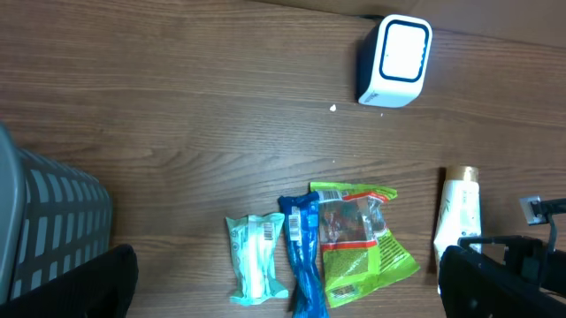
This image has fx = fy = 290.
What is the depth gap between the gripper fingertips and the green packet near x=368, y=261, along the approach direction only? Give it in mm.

The green packet near x=368, y=261: 240 millimetres.

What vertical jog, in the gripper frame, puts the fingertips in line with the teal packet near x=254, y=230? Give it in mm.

It's 191 millimetres down.

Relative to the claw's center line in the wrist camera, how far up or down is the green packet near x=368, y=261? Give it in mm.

About 246 millimetres down.

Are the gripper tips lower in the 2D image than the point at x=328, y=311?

No.

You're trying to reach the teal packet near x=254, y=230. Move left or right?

Looks like left.

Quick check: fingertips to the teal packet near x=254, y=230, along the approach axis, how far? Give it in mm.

Around 243 millimetres to go.

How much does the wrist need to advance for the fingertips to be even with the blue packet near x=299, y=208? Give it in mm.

The blue packet near x=299, y=208 is 279 millimetres ahead.

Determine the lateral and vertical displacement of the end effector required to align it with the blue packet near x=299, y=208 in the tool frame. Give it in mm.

It's 22 millimetres right and 178 millimetres down.

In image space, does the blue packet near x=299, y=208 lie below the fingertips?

No.

